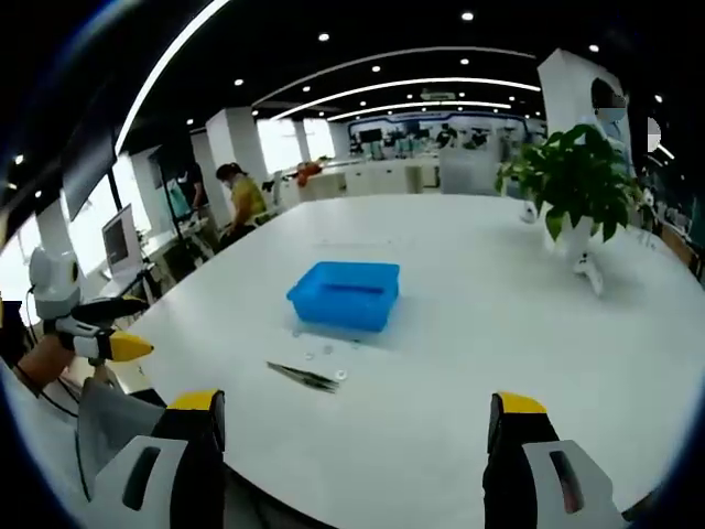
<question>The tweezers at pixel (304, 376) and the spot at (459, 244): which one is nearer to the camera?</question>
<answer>Closer: the tweezers at pixel (304, 376)</answer>
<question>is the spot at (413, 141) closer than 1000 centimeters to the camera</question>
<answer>yep</answer>
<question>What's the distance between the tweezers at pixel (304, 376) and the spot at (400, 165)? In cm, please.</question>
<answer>Looks like 264.8 centimeters.</answer>
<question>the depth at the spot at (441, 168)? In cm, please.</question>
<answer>About 143.2 centimeters.</answer>
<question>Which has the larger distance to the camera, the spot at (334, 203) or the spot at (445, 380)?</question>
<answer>That's the spot at (334, 203).</answer>
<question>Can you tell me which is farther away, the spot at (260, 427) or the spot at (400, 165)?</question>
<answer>The spot at (400, 165) lies farther out.</answer>
